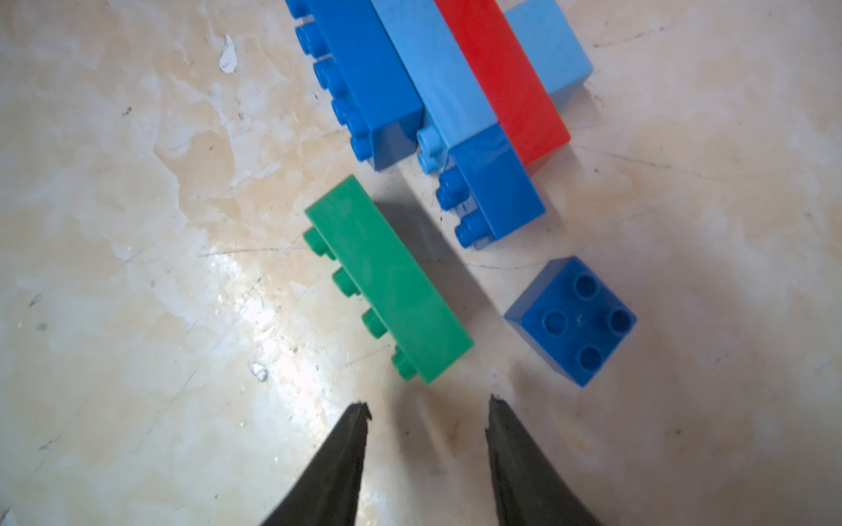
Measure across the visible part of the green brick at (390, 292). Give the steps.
Physical span ≈ 6.6 cm
Edges: (322, 197), (446, 369)
Span in pixels = sqrt((446 - 322)^2 + (369 - 197)^2) = 212 px
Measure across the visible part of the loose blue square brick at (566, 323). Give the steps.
Physical span ≈ 3.3 cm
Edges: (538, 352), (605, 285)
Span in pixels = sqrt((605 - 538)^2 + (352 - 285)^2) = 95 px
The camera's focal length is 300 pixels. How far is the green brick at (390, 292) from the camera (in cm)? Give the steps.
Depth = focal length * physical span / span in pixels = 300 * 6.6 / 212 = 9.3 cm
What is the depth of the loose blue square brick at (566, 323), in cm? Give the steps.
Depth = focal length * physical span / span in pixels = 300 * 3.3 / 95 = 10.4 cm
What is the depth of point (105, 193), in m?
0.12
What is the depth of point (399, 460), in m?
0.12
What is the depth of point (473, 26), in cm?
10.4
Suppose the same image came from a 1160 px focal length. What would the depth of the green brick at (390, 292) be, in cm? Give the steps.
Depth = focal length * physical span / span in pixels = 1160 * 6.6 / 212 = 36.1 cm
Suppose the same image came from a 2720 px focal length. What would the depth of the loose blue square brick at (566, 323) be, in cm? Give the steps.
Depth = focal length * physical span / span in pixels = 2720 * 3.3 / 95 = 94.5 cm
